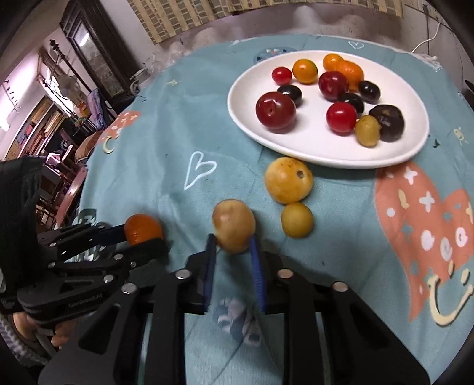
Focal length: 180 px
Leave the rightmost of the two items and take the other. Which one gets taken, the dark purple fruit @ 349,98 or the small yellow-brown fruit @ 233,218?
the small yellow-brown fruit
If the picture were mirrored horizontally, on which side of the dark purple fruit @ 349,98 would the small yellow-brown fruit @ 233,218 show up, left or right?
right
